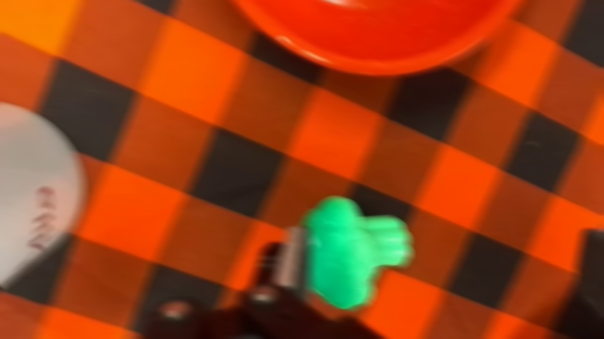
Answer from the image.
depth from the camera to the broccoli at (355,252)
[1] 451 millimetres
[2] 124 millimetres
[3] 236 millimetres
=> [3]
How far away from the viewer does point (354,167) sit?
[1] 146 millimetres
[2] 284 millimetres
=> [2]
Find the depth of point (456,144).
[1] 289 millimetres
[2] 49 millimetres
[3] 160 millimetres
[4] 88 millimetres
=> [1]
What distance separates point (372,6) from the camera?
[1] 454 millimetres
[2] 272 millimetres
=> [2]
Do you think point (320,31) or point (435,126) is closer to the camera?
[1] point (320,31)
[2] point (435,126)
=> [1]
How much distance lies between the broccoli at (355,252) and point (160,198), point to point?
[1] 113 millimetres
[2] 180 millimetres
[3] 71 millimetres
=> [1]
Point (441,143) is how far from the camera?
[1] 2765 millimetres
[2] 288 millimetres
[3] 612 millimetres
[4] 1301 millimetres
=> [2]
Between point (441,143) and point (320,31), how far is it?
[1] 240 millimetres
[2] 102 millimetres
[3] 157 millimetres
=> [2]
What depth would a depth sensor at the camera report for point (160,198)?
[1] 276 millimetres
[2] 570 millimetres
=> [1]
